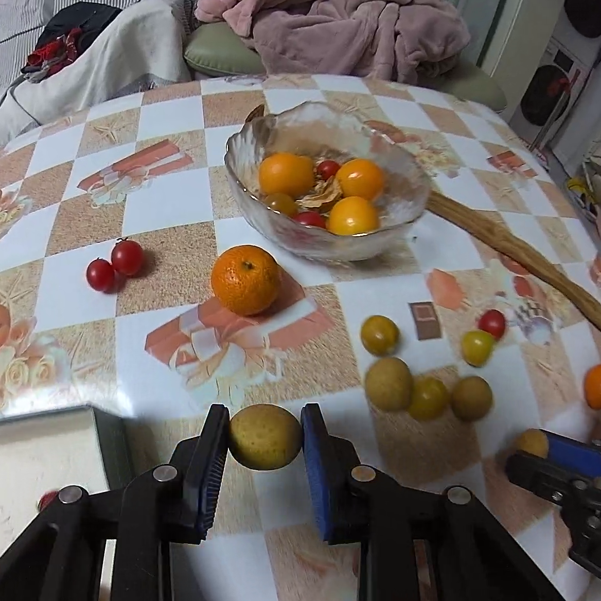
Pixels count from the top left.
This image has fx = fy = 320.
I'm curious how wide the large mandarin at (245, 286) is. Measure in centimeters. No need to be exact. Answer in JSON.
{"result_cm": 4}

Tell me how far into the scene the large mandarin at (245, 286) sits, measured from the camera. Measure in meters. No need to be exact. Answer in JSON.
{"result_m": 0.15}

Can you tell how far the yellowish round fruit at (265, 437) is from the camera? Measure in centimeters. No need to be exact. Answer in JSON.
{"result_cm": 11}

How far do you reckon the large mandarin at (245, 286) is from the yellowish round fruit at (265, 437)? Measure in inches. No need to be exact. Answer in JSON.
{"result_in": 3}

